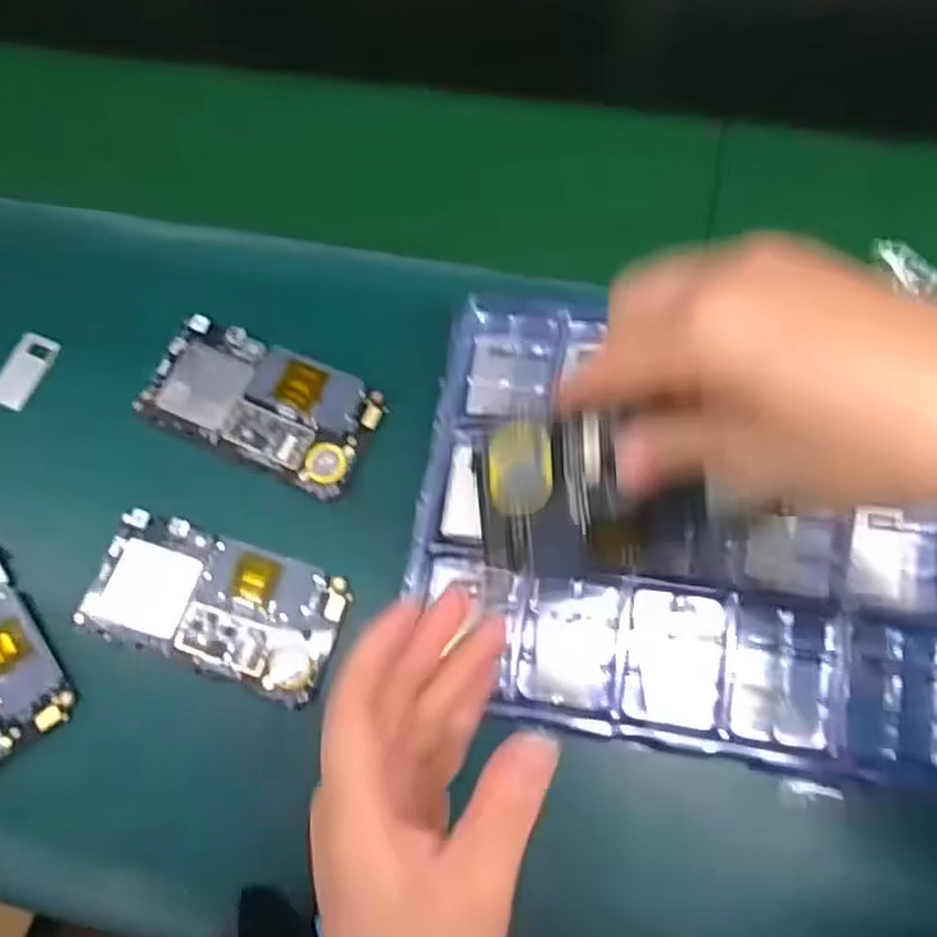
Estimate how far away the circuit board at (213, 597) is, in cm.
38.7
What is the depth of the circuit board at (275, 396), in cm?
41.9
